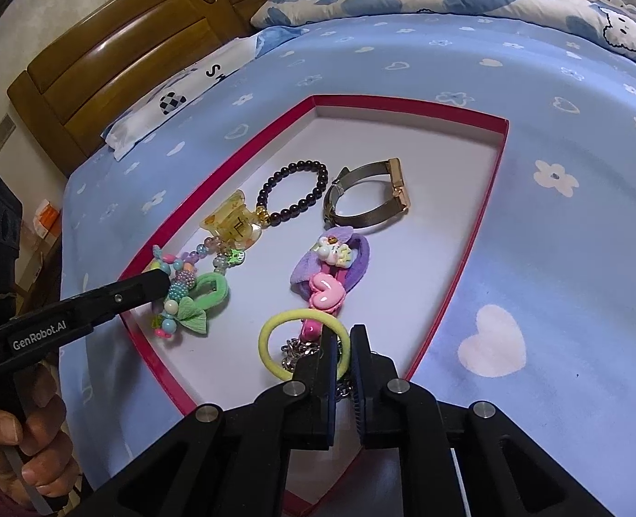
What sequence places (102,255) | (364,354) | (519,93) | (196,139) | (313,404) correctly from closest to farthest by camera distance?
1. (313,404)
2. (364,354)
3. (519,93)
4. (102,255)
5. (196,139)

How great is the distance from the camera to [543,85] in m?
0.221

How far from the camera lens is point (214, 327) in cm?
17.1

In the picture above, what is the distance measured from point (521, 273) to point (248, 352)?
164 millimetres

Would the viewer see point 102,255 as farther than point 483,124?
Yes

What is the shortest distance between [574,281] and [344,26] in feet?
2.815

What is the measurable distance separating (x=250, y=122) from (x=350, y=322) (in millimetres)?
341

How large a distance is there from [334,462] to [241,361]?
7.7cm

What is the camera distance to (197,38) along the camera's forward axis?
815 mm

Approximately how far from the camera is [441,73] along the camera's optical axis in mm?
292

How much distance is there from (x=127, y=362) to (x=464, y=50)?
60.0 centimetres

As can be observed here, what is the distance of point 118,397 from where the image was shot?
163 mm

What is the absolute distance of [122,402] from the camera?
159mm

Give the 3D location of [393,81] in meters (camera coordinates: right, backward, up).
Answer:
(0.096, -0.310, 0.234)

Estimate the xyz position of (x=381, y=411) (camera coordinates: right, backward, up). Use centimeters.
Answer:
(1.8, -7.2, -4.5)

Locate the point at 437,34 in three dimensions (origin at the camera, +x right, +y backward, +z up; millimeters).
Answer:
(237, -405, 464)

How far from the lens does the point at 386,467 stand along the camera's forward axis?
98 mm

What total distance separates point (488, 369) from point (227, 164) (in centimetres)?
25.3

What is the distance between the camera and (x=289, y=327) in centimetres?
15.6

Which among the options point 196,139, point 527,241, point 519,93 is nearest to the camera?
point 527,241

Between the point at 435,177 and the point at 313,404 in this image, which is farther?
the point at 435,177

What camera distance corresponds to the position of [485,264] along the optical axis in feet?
0.464

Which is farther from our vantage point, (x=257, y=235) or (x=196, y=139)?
(x=196, y=139)
